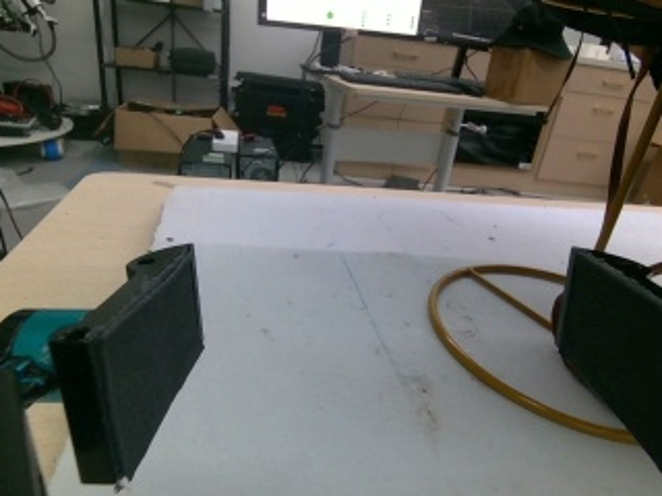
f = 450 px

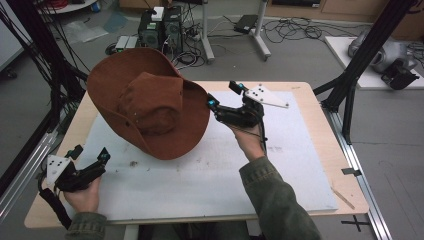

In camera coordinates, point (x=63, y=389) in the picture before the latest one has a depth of 6.3 centimeters.
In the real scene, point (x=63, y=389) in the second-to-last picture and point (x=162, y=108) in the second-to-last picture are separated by 281.7 centimeters, point to point.
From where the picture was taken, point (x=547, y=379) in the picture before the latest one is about 22.4 centimeters away.
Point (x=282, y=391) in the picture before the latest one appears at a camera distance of 19.6 centimeters.
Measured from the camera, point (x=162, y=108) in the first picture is 258.9 centimeters away.
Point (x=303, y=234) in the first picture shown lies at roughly 35.6 centimeters from the camera.
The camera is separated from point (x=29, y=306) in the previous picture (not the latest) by 26.1 centimeters.
